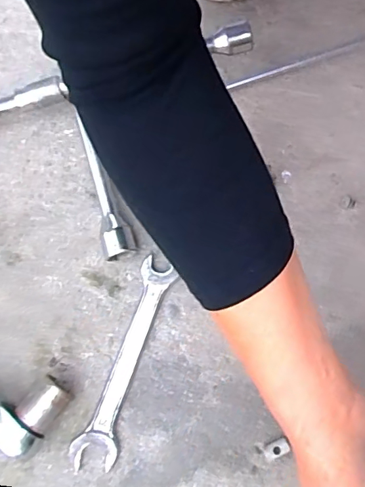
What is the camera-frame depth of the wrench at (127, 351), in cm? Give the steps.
Edges: (157, 269), (77, 471)
Physical size parallel to the image plane ≈ 19.1 cm
Apparent size = √((157 − 77)² + (471 − 269)²) = 217 px
Focal length ≈ 490 px
Distance from the camera = focal length × physical size ÷ apparent size = 490 × 19.1 ÷ 217 = 43.1 cm
